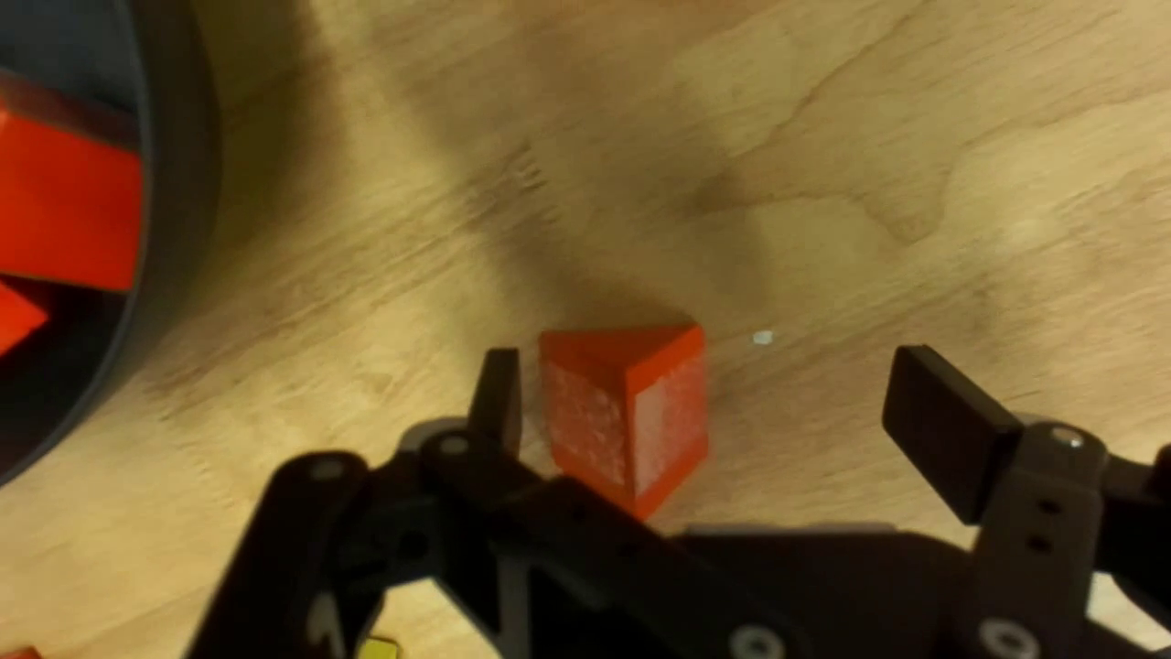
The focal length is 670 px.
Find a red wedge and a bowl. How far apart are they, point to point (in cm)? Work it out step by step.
Red wedge: pixel (627, 412), depth: about 16.6 cm
Bowl: pixel (179, 184), depth: about 14.3 cm
Gap across the image: about 10.9 cm
Depth gap = 16.6 - 14.3 = 2.3 cm
Distance = sqrt(gap across the image^2 + depth gap^2) = sqrt(10.9^2 + 2.3^2) = 11.1 cm
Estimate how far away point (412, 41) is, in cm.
18.0
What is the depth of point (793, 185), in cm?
18.6
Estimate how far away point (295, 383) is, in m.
0.204
